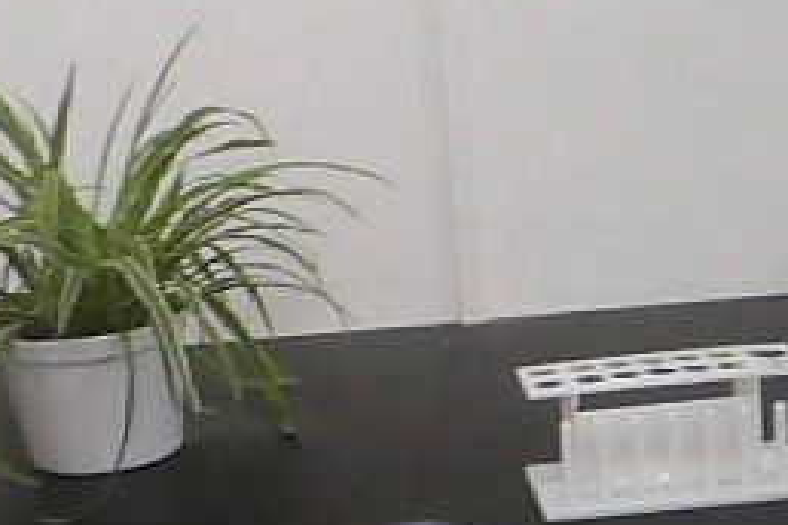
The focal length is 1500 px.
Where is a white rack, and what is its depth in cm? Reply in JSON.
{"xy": [688, 450], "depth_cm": 117.3}
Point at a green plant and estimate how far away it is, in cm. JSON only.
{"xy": [187, 227], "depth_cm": 131.6}
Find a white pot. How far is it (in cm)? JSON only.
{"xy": [99, 410], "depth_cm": 129.1}
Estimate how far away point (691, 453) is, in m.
1.173
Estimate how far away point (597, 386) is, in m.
1.137
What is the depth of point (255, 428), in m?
1.404
